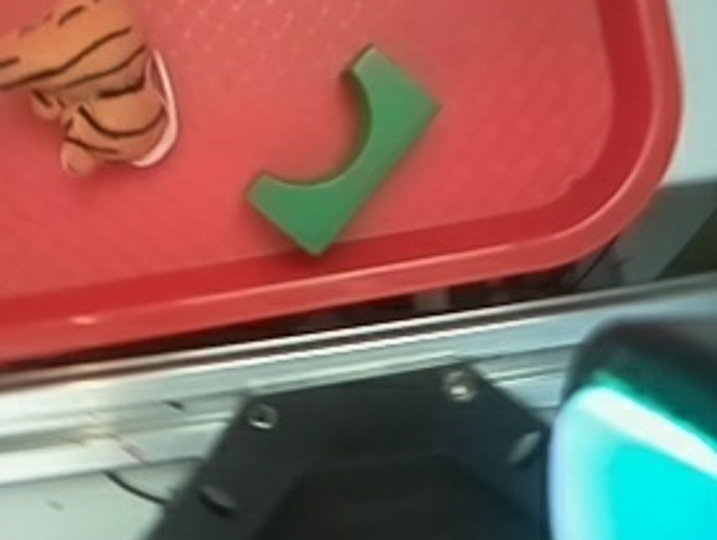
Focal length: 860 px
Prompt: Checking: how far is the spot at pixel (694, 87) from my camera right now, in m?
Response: 0.306 m

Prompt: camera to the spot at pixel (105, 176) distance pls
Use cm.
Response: 28.1 cm

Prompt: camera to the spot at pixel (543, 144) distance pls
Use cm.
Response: 29.8 cm

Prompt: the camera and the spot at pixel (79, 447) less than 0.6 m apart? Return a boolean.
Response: True

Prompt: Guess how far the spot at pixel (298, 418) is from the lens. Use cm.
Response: 27.4 cm

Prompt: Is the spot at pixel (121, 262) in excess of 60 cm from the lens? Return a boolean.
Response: False

